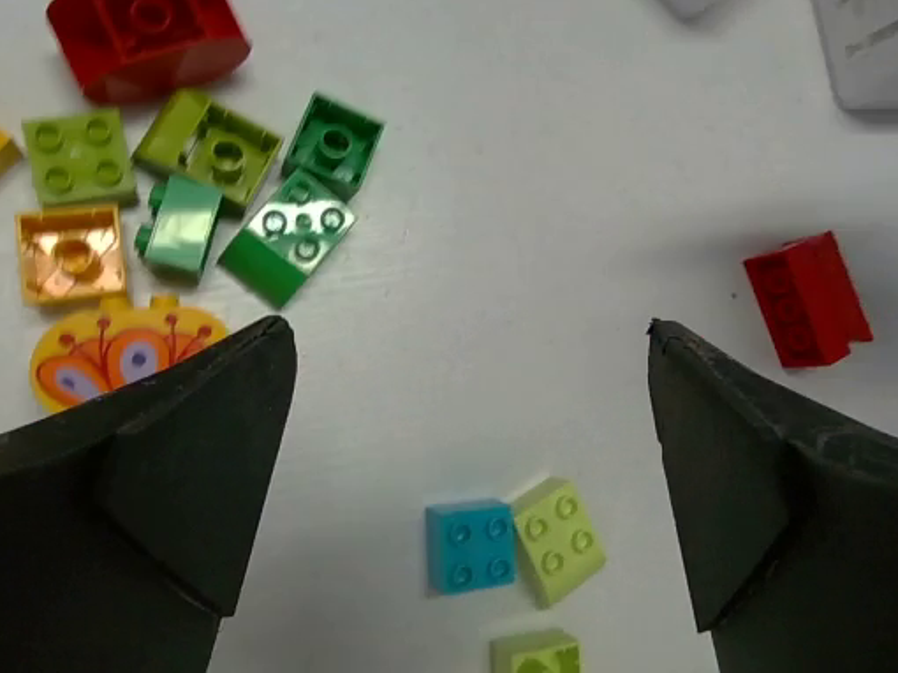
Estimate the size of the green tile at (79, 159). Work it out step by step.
Real size ≈ 3.4 cm
Edges: (73, 117), (86, 201)
Apparent size = sqrt((86 - 73)^2 + (201 - 117)^2) = 85 px
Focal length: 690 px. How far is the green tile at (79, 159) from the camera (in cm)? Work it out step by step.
Depth = focal length * real size / apparent size = 690 * 3.4 / 85 = 27.6 cm
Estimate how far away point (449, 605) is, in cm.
30.0
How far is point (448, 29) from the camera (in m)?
0.375
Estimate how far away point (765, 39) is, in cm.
47.5
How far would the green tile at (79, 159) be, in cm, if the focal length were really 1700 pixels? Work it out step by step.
Depth = focal length * real size / apparent size = 1700 * 3.4 / 85 = 68.0 cm
